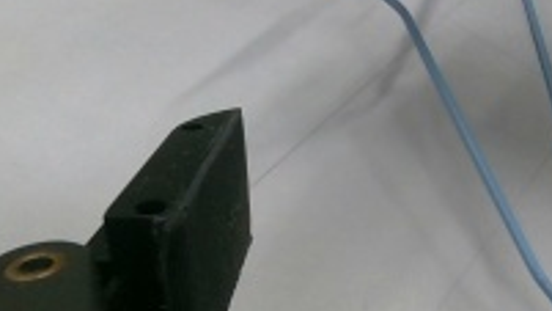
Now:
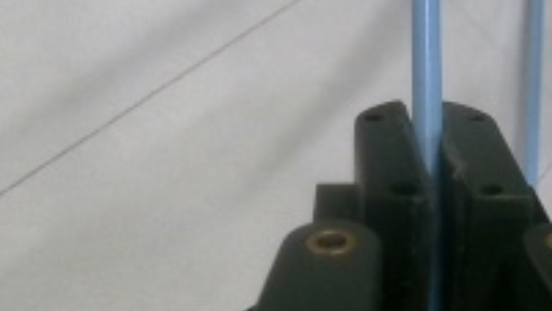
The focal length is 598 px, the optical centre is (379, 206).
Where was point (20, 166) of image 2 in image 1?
[274, 158]
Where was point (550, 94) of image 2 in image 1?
out of view
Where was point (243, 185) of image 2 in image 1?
[386, 157]
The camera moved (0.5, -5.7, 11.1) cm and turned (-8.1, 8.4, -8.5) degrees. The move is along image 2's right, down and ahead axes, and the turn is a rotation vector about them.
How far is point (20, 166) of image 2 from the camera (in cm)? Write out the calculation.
Match in image 1: (274, 158)
Lens distortion: small
With the camera's turn undone = (274, 158) rotated by (8.1, -8.4, 8.5) degrees = (192, 45)
Parallax in x = 192 - 20 = 172 px
Pixels from centre = 192 - 379 = -187 px
Depth = (focal length * move right - pixels from centre * move ahead) / parallax = (598 * 0.5 - (-187) * 11.1) / 172 = (299 - (-2075.7)) / 172 = 2374.7 / 172 = 13.8 cm
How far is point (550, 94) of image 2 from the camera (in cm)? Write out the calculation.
Match in image 1: out of view, so can't triangulate
Depth by eye ~ 20.4 cm
